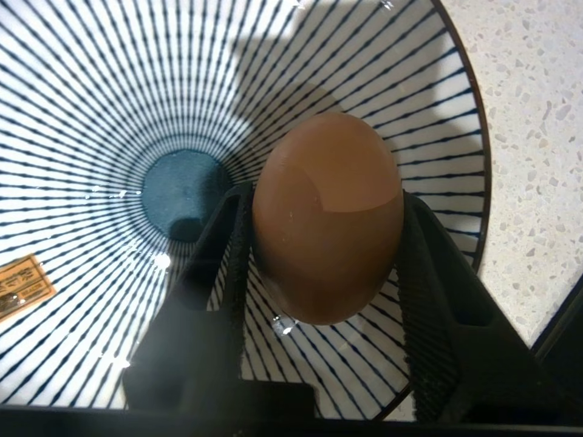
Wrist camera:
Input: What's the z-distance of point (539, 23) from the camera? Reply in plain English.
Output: Maybe 5.9in.
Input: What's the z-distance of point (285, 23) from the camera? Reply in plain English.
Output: Maybe 5.1in.
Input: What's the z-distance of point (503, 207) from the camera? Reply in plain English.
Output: Maybe 6.1in.
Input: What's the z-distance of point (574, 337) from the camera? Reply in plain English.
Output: Maybe 6.1in.
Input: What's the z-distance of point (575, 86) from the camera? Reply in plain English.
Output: Maybe 6.1in.
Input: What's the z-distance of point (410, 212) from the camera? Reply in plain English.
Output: Maybe 4.3in.
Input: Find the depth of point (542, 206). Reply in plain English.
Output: 6.2in, roughly.
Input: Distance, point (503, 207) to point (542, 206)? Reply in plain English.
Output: Estimated: 0.7in.
